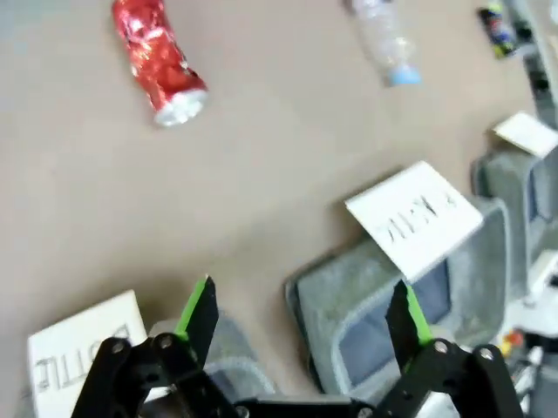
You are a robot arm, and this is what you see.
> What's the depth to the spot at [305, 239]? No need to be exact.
34 cm
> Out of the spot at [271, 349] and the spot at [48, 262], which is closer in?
the spot at [48, 262]
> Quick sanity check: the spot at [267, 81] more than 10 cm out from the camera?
yes
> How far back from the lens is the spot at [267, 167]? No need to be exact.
32 cm
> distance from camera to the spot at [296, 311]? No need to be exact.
33 cm
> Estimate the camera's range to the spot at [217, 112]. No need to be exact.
30 cm
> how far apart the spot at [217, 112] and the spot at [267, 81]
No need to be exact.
7 cm
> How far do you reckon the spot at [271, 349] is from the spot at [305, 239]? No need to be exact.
13 cm
